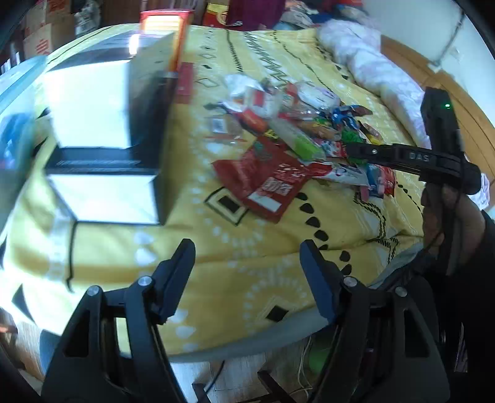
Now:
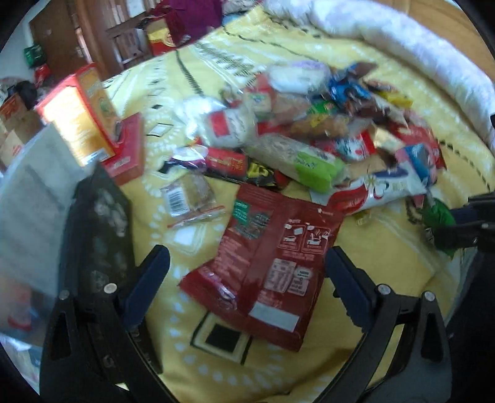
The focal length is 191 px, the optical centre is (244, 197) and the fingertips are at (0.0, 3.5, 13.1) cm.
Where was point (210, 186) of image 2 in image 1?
[238, 129]
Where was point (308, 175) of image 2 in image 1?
[301, 147]
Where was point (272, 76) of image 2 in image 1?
[301, 89]
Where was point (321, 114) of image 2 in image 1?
[320, 123]
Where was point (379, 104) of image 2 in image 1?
[361, 135]
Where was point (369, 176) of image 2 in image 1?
[336, 163]
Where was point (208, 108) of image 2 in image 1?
[253, 85]
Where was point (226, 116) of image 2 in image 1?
[264, 96]
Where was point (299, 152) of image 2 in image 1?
[300, 135]
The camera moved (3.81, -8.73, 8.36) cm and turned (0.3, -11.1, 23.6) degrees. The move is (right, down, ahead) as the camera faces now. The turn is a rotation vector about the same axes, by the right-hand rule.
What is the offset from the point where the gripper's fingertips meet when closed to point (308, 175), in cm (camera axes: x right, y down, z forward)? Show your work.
Same point in image 1: (301, 147)
Lens distortion: too large to triangulate
Depth by eye ~ 15.3 cm
Right of the camera ~ 5.4 cm
Down from the camera ~ -1.8 cm
From the fingertips = (right, down, depth) - fingertips = (5.4, -1.8, 15.3) - (0.0, 3.5, 13.1) = (5.4, -5.3, 2.2) cm
If I closed now, would that point be between the fingertips? no
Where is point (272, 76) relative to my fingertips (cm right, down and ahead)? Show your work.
Same point in image 1: (301, 89)
Lens distortion: too large to triangulate
Depth by eye ~ 20.6 cm
Right of the camera ~ 3.6 cm
Down from the camera ~ -15.3 cm
From the fingertips = (right, down, depth) - fingertips = (3.6, -15.3, 20.6) - (0.0, 3.5, 13.1) = (3.6, -18.8, 7.5) cm
If I closed now, would that point be between the fingertips? no
